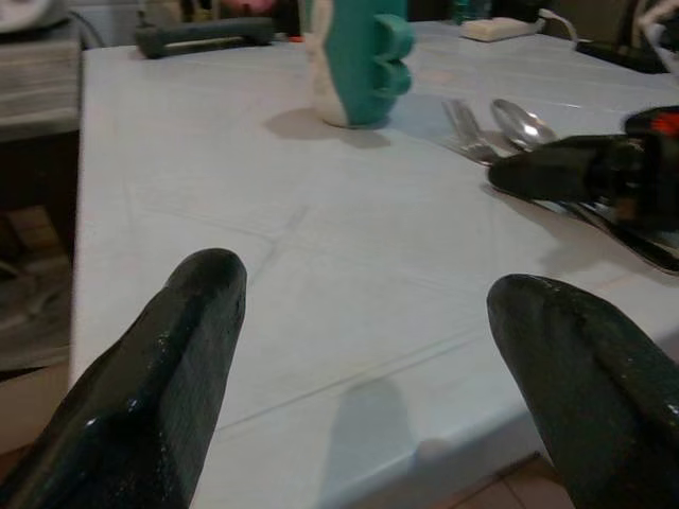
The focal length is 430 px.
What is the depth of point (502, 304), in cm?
9.8
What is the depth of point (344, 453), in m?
0.128
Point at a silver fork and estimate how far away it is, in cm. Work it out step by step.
Pixel: (470, 145)
Edge pixels: (446, 146), (477, 126)
Size in pixels = √((477 - 446)² + (146 - 126)²) = 37 px
Real size ≈ 2.8 cm
Distance = focal length · real size / size in pixels = 430 · 2.8 / 37 = 32.5 cm
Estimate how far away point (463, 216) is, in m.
0.242
